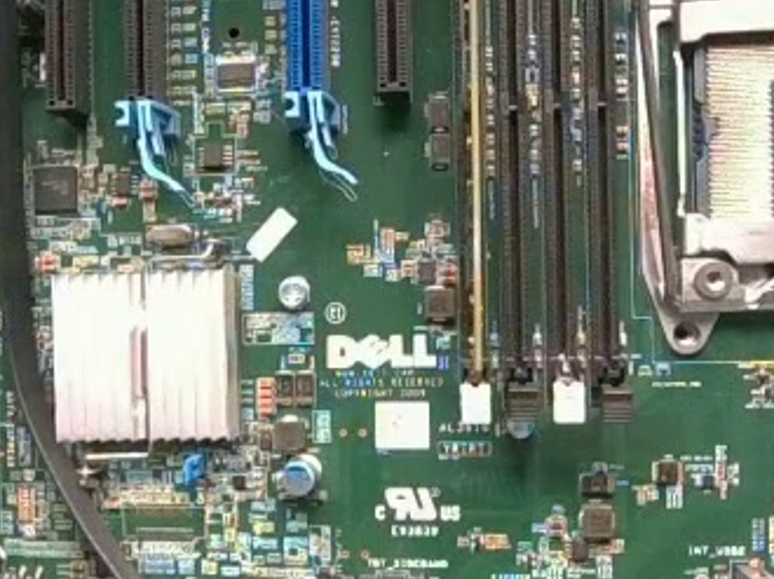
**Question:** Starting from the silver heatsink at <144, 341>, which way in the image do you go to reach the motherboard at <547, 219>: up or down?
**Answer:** up

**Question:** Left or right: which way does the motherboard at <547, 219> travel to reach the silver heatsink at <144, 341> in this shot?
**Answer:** left

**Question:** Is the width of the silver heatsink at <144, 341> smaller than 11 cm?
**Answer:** yes

